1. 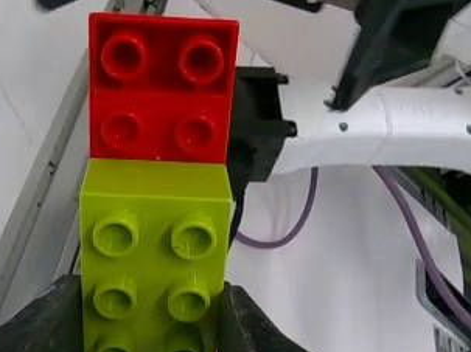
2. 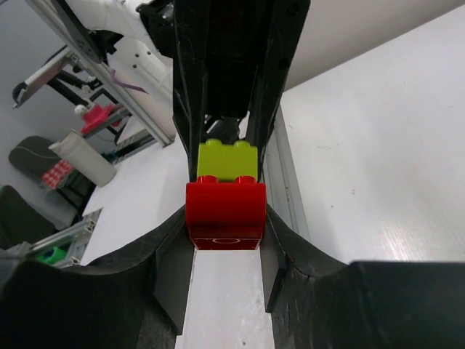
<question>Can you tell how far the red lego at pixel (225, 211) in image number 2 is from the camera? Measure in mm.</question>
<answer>116 mm.</answer>
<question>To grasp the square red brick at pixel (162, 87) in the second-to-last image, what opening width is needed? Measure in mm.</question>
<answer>32 mm.</answer>
